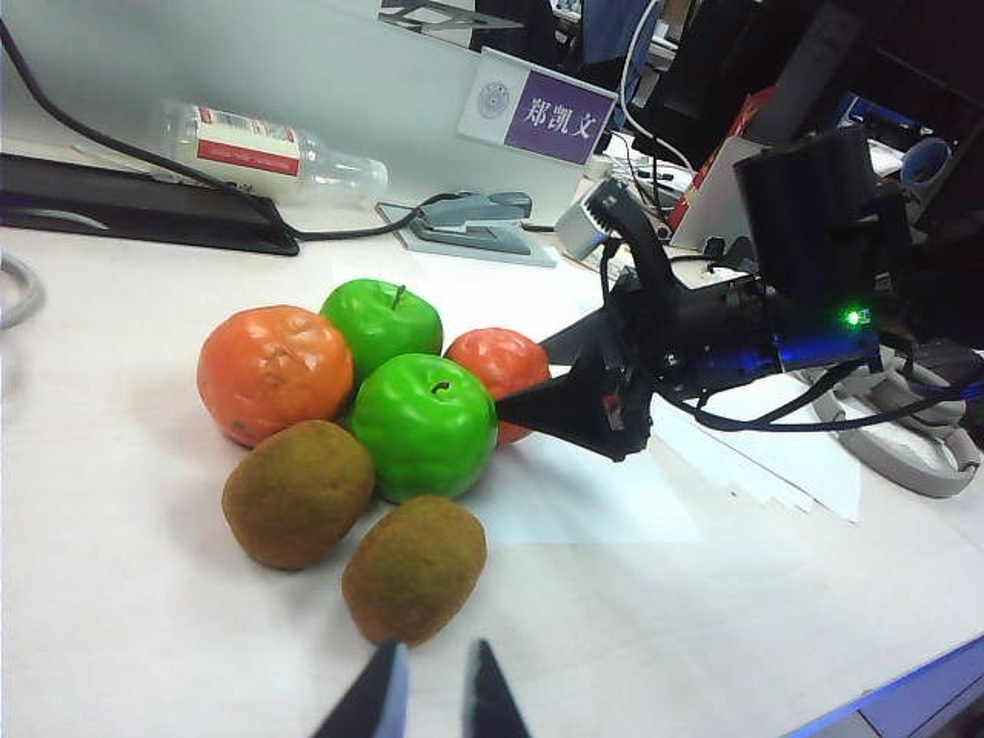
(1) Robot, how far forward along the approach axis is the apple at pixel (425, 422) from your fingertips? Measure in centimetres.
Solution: Close to 22.3 cm.
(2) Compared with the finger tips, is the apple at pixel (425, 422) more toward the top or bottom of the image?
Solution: The apple at pixel (425, 422) is closer to the top edge than the finger tips.
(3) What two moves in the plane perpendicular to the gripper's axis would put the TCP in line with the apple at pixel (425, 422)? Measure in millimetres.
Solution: Move the gripper 32 mm left and 109 mm down.
